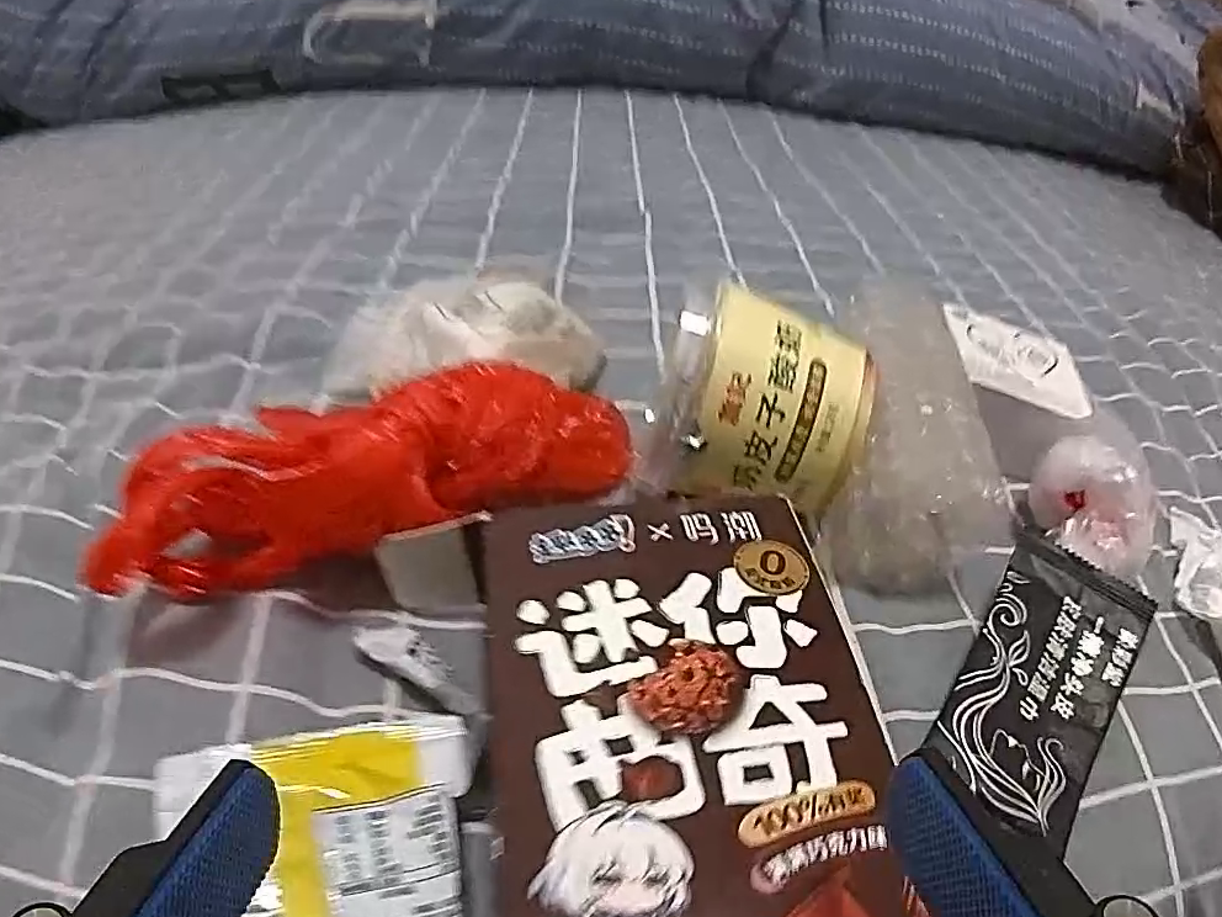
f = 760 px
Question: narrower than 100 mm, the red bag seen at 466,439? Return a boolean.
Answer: true

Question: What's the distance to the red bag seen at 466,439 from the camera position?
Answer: ~23.4 cm

